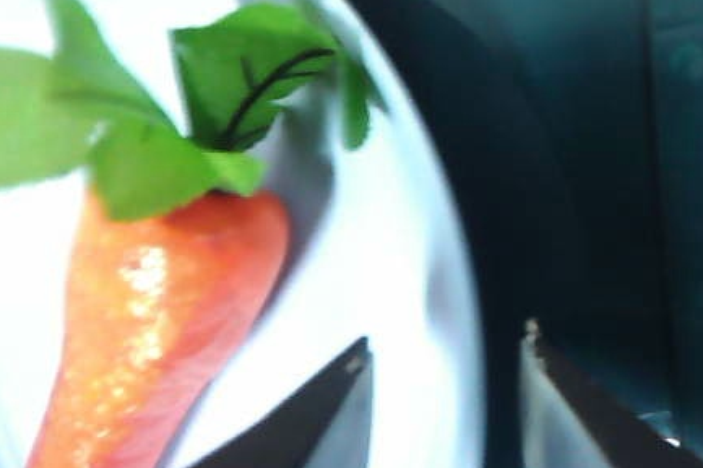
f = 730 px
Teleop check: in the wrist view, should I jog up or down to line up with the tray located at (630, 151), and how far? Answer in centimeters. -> Up: 4cm.
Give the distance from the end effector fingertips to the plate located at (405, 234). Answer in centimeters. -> 3cm.
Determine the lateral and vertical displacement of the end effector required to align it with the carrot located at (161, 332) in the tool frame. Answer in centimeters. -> Left: 6cm, up: 0cm.
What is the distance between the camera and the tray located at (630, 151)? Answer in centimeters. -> 13cm.
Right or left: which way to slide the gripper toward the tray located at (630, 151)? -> Right.
